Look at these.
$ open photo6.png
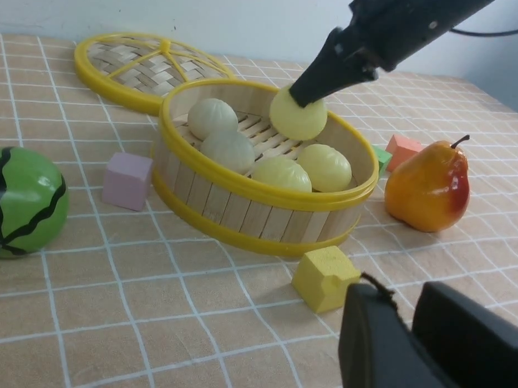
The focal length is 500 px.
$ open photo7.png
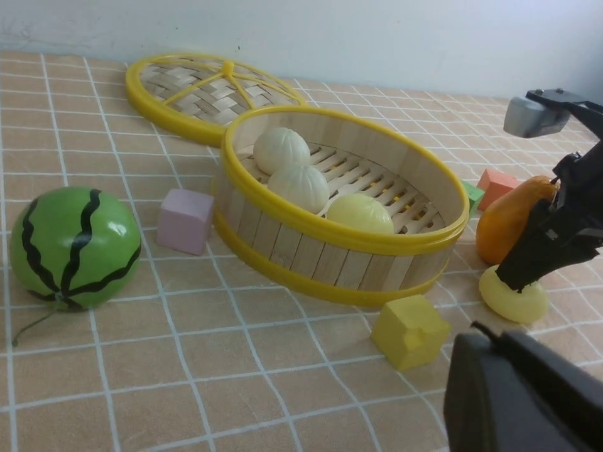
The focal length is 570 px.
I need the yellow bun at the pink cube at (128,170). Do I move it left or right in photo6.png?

left

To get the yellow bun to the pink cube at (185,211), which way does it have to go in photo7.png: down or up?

up

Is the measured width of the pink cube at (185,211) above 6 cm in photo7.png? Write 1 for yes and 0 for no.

0

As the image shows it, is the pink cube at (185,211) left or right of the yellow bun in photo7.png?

left

